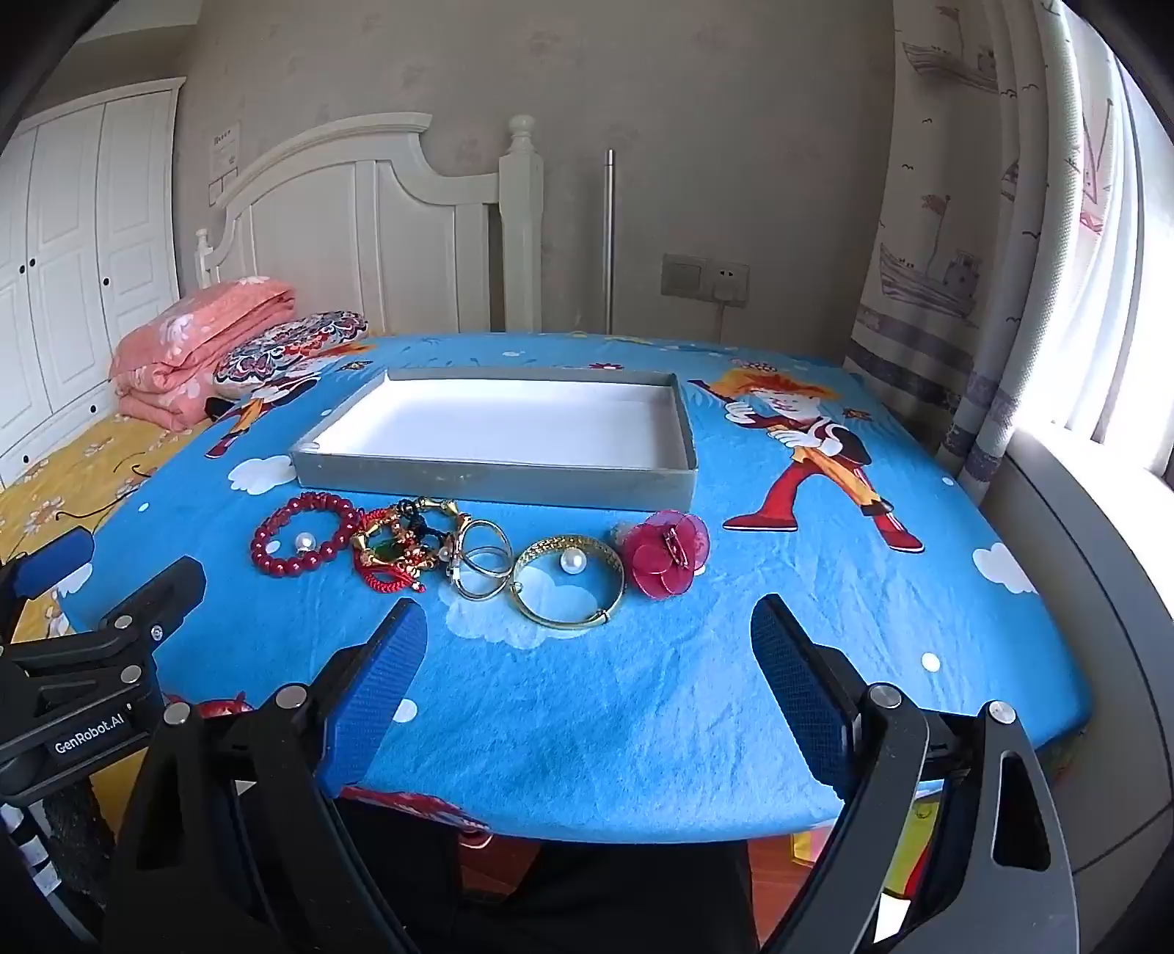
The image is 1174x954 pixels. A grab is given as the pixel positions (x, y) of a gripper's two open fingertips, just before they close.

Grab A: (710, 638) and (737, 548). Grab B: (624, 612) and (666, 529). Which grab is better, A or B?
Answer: B

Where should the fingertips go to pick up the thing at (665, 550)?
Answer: [[612, 536], [720, 600]]

